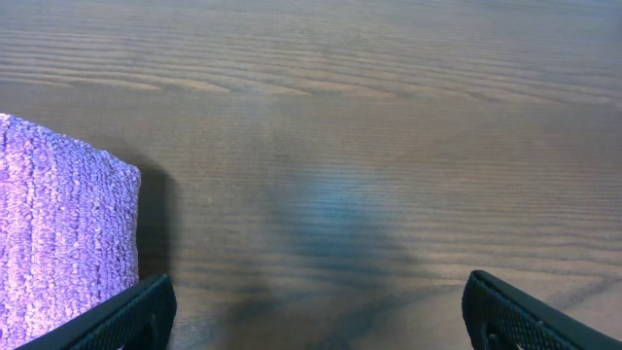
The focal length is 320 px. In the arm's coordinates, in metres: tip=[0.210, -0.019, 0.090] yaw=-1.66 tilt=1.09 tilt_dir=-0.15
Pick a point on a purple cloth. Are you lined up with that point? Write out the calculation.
Purple cloth: at (70, 186)
Spot straight below the gripper: (290, 341)
Error right in the picture ≈ -0.104 m
Error up in the picture ≈ 0.048 m
Picture right, in the arm's axes = (cos(yaw), sin(yaw)) = (cos(-1.66), sin(-1.66)) = (-0.089, -0.996)
Picture up, in the arm's axes = (-sin(yaw), cos(yaw)) = (0.996, -0.089)
Move = error right × picture right + error up × picture up = -0.104 × (-0.089, -0.996) + 0.048 × (0.996, -0.089) = (0.057, 0.099) m
New position = tip + move = (0.210, -0.019) + (0.057, 0.099) = (0.267, 0.080) m
Length of the move = √(0.057² + 0.099²) = 0.114 m
Lined up (within 0.02 m)? 0.114 ≥ 0.02, so no
